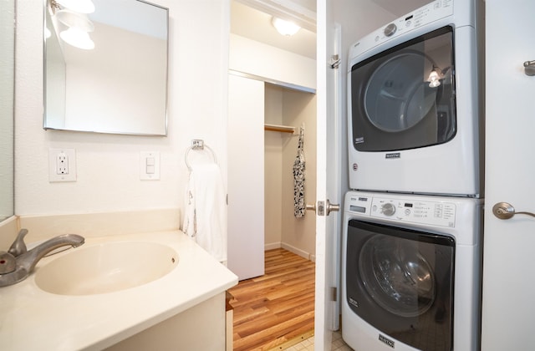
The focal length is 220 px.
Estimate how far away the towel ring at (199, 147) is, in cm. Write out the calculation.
Opposite edges: (184, 161), (215, 153)
True size ≈ 17.4 cm
Size in pixels = sqrt((215 - 184)^2 + (161 - 153)^2) = 32 px
Distance from the camera = focal length * true size / size in pixels = 220 * 17.4 / 32 = 119.6 cm
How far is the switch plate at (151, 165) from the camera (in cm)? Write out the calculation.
Opposite edges: (150, 151), (150, 180)
True size ≈ 14.4 cm
Size in pixels = 180 - 151 = 29 px
Distance from the camera = focal length * true size / size in pixels = 220 * 14.4 / 29 = 109.2 cm
